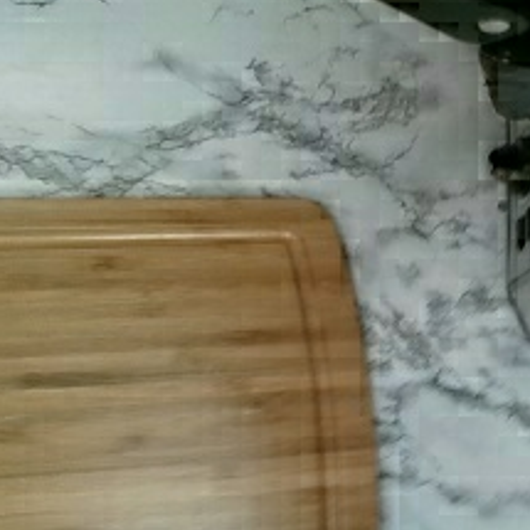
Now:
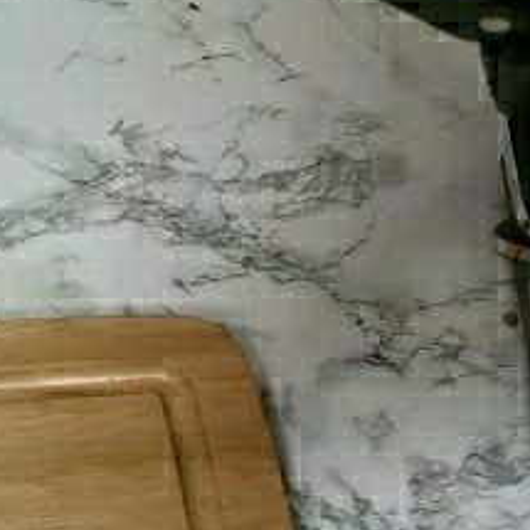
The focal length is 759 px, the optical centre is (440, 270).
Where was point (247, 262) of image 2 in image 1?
[334, 161]
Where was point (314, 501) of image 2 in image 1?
[370, 312]
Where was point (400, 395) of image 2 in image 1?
[426, 253]
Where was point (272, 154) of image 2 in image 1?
[351, 84]
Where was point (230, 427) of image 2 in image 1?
[324, 266]
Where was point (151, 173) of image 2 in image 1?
[274, 98]
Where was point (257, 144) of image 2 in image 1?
[341, 76]
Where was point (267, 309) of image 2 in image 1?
[346, 193]
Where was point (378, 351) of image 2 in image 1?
[414, 224]
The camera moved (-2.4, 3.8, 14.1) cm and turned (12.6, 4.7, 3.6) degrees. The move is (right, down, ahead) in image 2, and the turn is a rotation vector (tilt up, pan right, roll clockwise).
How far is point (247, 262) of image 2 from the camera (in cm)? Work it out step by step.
In image 1: (334, 161)
Lens distortion: small
Corrected for the turn = (334, 161) rotated by (-12.6, -4.7, -3.6) degrees = (269, 337)
Shift in y = 337 - 262 = 75 px
Pixels from centre = 337 - 270 = 67 px
Depth = (focal length * move down - pixels from centre * move ahead) / shift = (759 * 3.8 - 67 * 14.1) / 75 = (2884.2 - 944.7) / 75 = 1939.5 / 75 = 25.9 cm
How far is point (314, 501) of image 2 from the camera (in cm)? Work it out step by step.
In image 1: (370, 312)
Lens distortion: small
Corrected for the turn = (370, 312) rotated by (-12.6, -4.7, -3.6) degrees = (311, 492)
Shift in y = 492 - 501 = -9 px, too small to triangulate
Depth by eye ~ 22.7 cm
